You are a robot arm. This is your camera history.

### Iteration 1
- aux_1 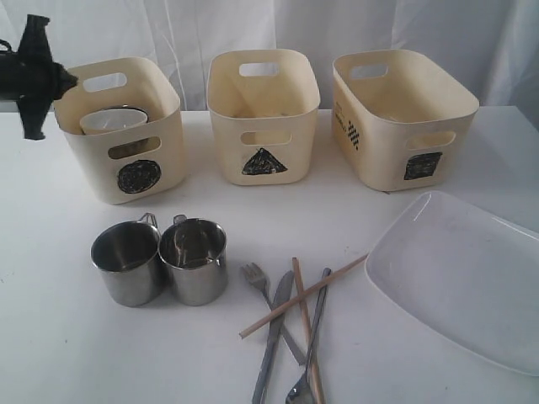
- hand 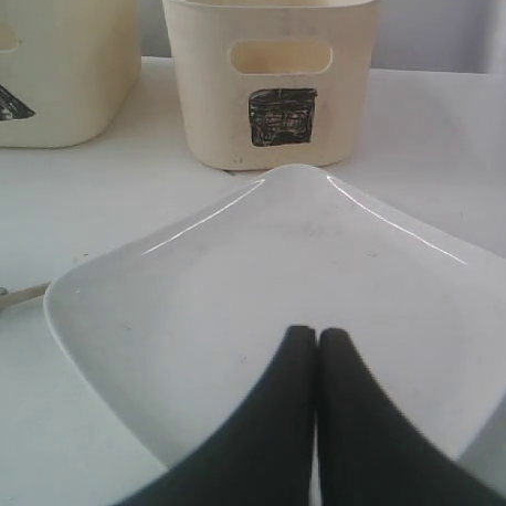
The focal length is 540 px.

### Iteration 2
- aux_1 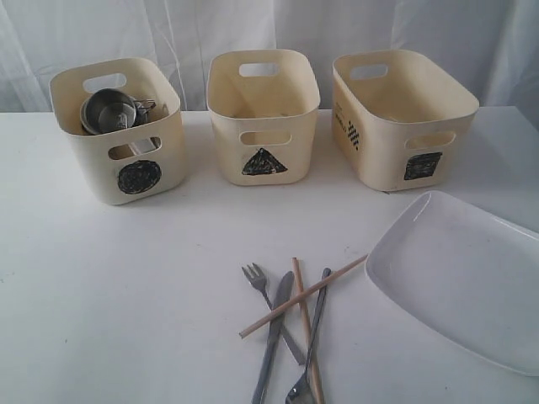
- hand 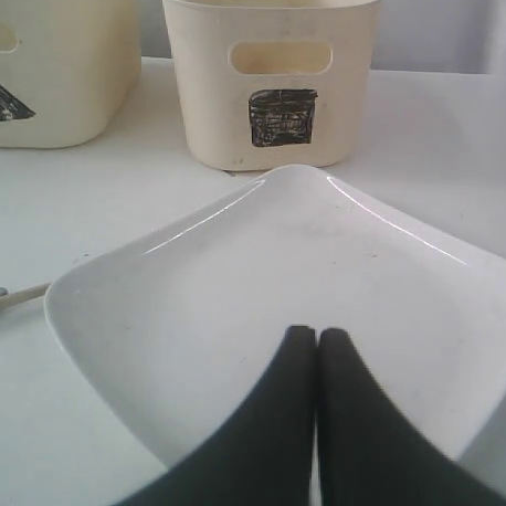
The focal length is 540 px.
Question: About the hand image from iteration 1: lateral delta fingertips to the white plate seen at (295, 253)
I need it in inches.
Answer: 0.5 inches to the left


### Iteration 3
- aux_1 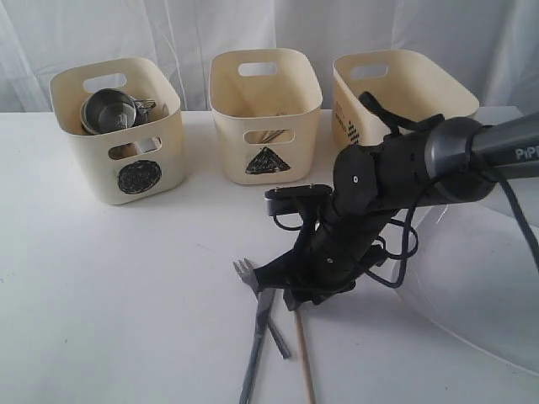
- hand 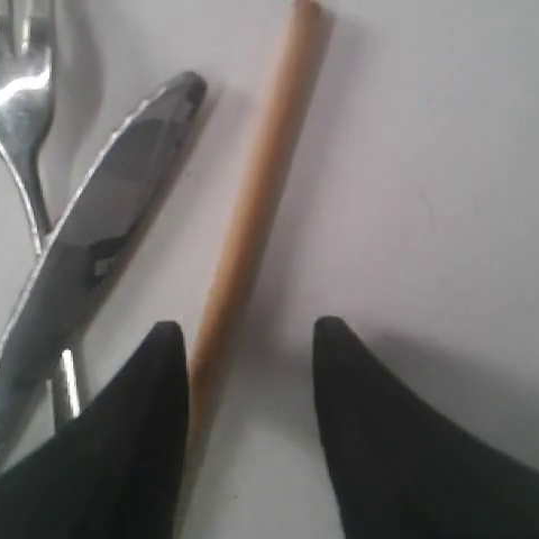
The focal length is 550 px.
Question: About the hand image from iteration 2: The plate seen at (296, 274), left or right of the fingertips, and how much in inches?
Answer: 0.4 inches to the left

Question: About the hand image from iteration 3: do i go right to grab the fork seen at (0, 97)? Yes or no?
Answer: No

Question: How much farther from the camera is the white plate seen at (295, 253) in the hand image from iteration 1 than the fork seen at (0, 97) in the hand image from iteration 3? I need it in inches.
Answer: 10.6 inches

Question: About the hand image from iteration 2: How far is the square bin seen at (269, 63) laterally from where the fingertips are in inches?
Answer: 1.6 inches to the left

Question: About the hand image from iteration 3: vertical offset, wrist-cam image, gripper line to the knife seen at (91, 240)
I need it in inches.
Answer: 1.0 inches up

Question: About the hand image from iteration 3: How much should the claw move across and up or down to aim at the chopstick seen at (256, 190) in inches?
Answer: 0.2 inches to the right / 1.5 inches up

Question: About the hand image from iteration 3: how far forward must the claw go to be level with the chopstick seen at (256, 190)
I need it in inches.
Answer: 1.0 inches

